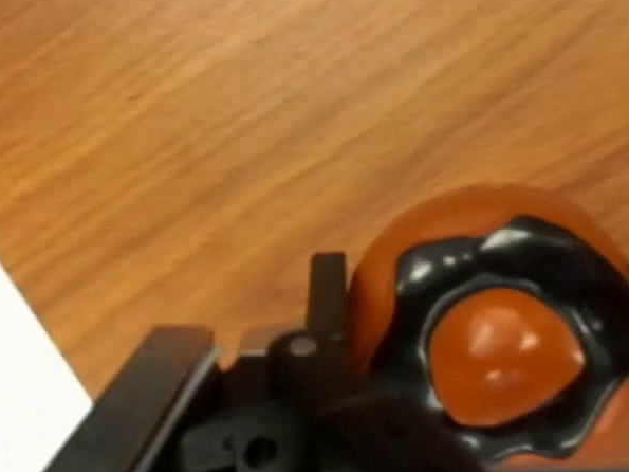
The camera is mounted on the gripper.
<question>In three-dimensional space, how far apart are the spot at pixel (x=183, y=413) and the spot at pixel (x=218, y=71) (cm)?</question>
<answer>14.5 centimetres</answer>
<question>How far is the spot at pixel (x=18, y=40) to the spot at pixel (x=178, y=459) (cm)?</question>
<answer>18.4 centimetres</answer>
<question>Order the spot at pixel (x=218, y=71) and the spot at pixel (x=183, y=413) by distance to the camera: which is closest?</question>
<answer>The spot at pixel (x=183, y=413)</answer>
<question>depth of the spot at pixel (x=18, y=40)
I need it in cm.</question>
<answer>24.2 centimetres</answer>
